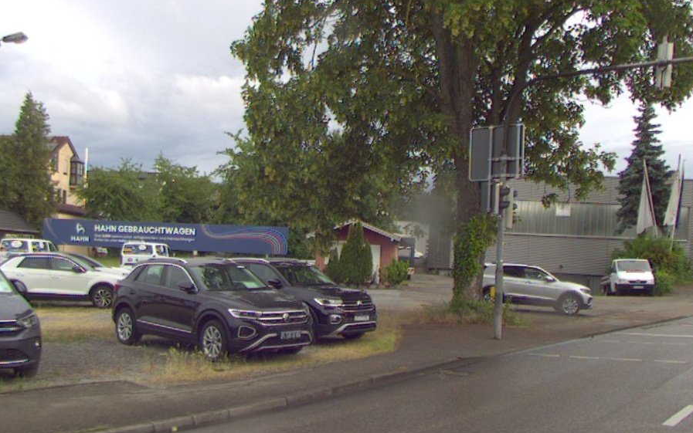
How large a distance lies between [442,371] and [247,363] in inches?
116

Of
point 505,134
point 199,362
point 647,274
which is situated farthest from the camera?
point 647,274

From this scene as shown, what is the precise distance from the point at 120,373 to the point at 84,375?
577 mm

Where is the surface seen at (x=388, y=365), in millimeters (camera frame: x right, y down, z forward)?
(606, 2128, 11294)

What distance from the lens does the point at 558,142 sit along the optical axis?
2273 cm

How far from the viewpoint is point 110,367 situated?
984cm

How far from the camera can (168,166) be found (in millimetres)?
77526

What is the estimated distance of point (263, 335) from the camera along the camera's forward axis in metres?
11.6

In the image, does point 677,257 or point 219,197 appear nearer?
point 677,257

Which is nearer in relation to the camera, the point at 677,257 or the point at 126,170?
the point at 677,257

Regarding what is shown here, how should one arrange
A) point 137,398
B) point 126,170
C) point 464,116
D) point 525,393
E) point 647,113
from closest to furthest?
point 137,398, point 525,393, point 464,116, point 647,113, point 126,170

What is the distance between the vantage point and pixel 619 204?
5375 centimetres

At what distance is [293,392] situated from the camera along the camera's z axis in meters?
9.08

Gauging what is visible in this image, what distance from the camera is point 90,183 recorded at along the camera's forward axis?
195 feet

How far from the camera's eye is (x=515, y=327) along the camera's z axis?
17657 millimetres

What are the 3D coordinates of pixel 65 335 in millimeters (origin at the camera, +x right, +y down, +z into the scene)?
(-5148, 2081, 13360)

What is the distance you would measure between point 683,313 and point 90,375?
2160 cm

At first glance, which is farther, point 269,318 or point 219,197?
point 219,197

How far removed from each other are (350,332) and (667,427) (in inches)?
317

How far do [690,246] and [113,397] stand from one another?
58.7 meters

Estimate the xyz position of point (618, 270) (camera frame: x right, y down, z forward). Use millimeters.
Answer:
(14733, 2920, 43372)

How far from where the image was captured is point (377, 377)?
10812mm

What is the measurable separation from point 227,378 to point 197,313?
2.44m
